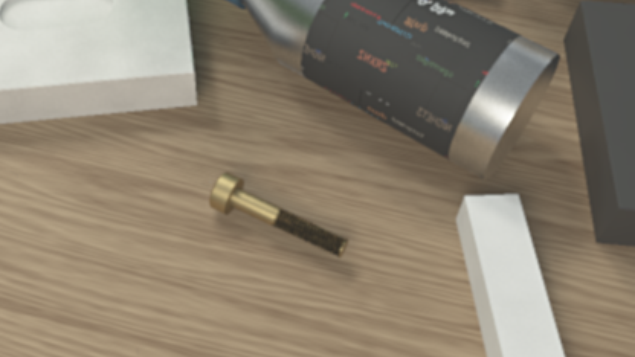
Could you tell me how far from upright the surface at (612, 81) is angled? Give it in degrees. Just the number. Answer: 90
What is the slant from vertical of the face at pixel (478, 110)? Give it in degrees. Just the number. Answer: 39
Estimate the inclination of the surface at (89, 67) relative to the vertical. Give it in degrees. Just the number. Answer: 90
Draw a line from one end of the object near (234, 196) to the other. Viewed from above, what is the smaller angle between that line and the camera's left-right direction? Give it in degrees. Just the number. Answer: 26
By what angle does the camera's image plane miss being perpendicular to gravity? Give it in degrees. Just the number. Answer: 34
